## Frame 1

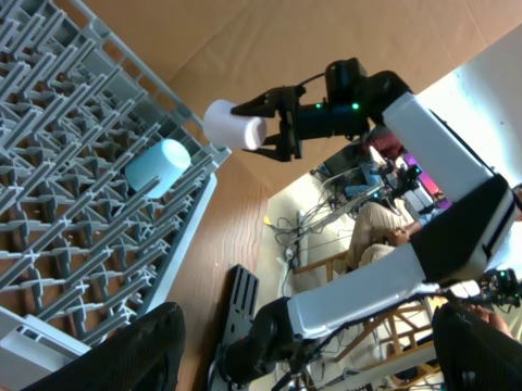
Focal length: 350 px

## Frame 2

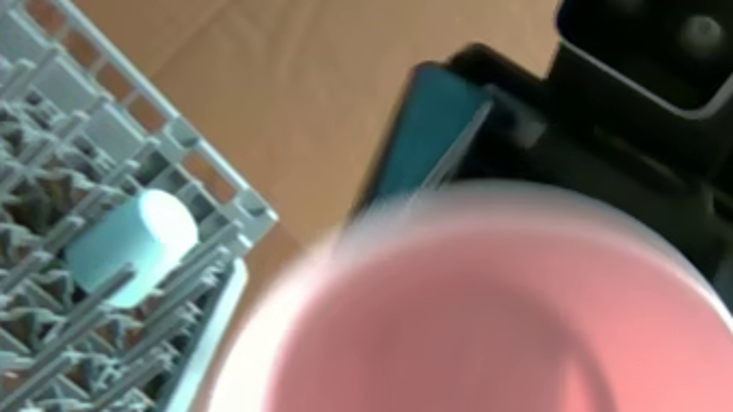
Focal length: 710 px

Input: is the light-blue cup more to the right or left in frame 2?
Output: left
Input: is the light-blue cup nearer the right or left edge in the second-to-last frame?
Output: left
